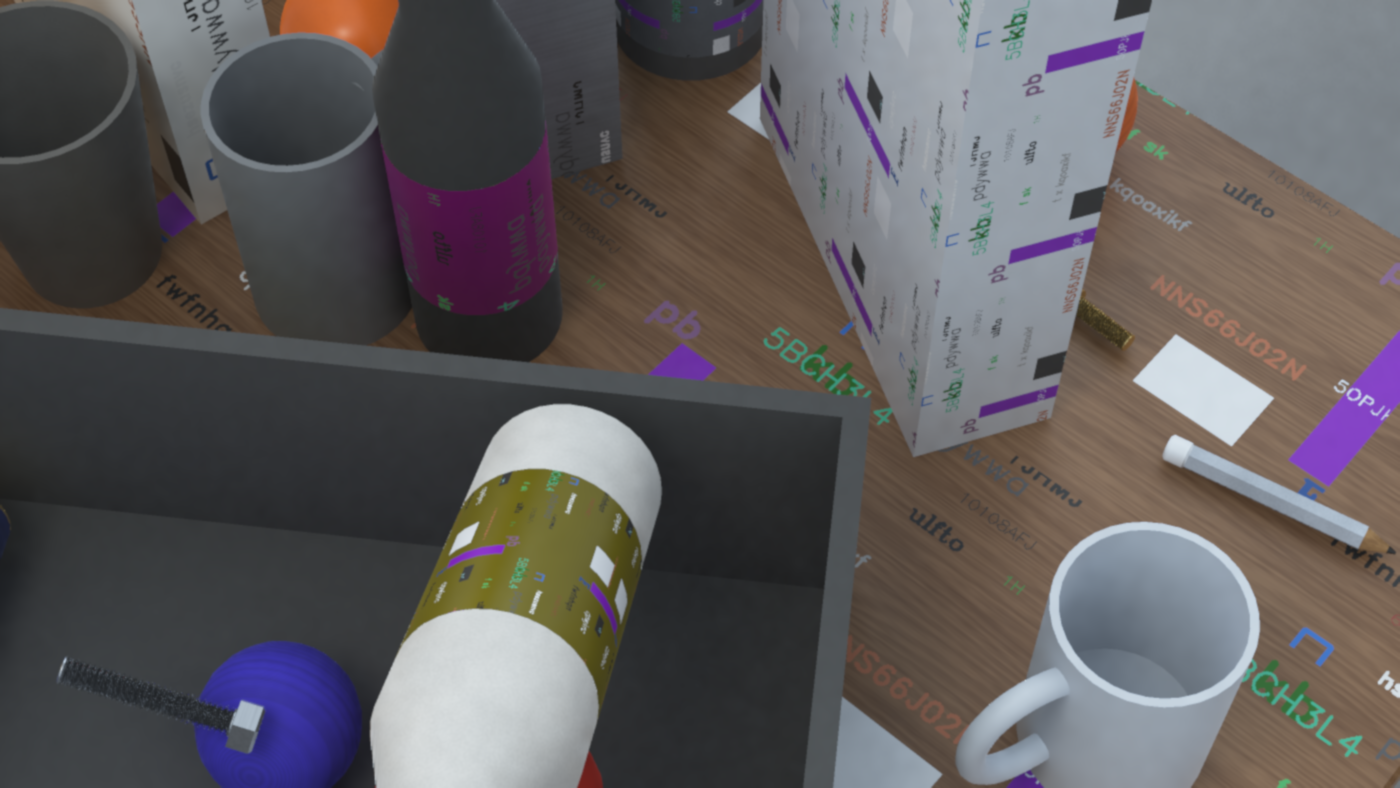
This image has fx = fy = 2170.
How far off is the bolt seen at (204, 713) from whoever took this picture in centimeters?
Depth: 70.6 centimetres.

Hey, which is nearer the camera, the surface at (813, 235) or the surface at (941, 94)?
The surface at (941, 94) is closer to the camera.

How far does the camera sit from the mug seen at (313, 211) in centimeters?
Depth: 79.9 centimetres.

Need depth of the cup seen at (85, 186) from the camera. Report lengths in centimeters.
I'd say 81.6 centimetres.

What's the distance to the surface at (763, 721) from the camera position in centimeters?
78.0 centimetres.

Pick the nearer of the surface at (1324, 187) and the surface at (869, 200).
Going with the surface at (869, 200).

